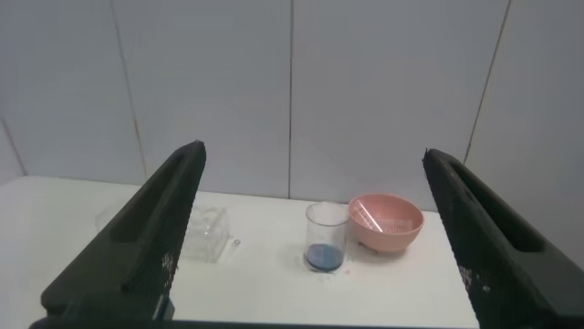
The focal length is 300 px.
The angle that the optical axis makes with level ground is 24 deg.
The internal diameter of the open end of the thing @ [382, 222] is 14.4 cm.
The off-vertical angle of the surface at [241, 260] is 90 deg.
